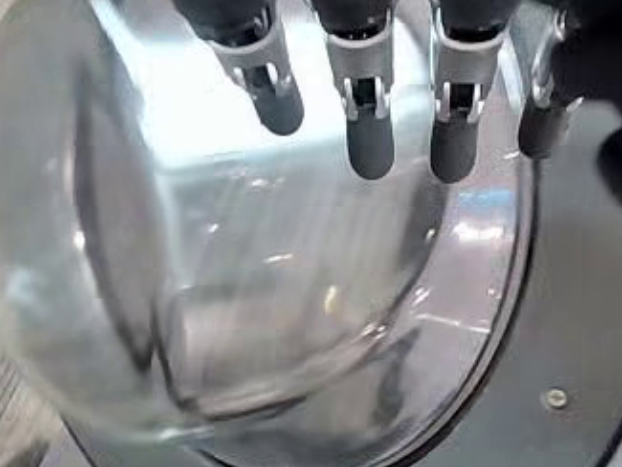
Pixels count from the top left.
the point at (20, 6) depth:
25.3 centimeters
camera-nearest of the point at (383, 368) and the point at (529, 255):
the point at (529, 255)
nearer of the point at (62, 244) and the point at (554, 441):
the point at (554, 441)
the point at (362, 446) distance from lens:
30.2 centimeters
the point at (142, 27) distance from lens:
25.6 centimeters
true distance the point at (383, 368) to the point at (554, 441):
8.3 centimeters
